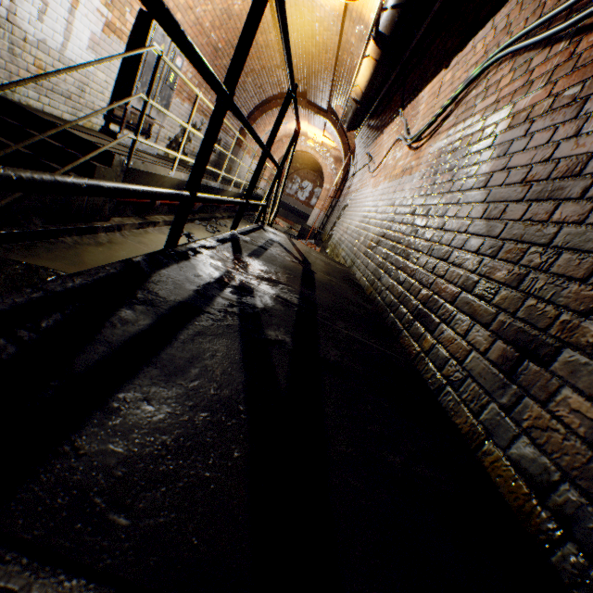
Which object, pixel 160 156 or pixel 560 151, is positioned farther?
pixel 160 156

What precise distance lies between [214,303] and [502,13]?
3.17 metres

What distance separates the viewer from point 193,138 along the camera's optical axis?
26.5ft

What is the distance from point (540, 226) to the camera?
46.5 inches

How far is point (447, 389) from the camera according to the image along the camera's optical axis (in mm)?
1267

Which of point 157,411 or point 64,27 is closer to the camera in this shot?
point 157,411

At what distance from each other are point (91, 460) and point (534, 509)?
1.02m

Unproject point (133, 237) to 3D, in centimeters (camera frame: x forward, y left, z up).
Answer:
(421, 231, 84)

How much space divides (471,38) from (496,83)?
44.2 inches

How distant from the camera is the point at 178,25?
0.78m

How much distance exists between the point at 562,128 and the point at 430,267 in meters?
0.88

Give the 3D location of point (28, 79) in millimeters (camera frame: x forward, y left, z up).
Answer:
(2209, 1998, 1619)

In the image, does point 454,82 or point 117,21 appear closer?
point 454,82

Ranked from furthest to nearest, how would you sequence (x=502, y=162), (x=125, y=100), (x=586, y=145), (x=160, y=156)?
(x=160, y=156)
(x=125, y=100)
(x=502, y=162)
(x=586, y=145)

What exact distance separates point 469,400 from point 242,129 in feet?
40.9

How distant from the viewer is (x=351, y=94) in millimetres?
5508

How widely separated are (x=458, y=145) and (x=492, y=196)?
104 centimetres

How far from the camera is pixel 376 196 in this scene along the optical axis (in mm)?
4637

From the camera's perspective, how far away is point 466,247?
162 cm

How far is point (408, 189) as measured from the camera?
10.4 ft

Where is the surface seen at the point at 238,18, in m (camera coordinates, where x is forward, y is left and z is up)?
(6.17, 1.21, 5.78)

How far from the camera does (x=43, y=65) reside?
12.0 feet

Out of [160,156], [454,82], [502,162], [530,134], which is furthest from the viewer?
[160,156]
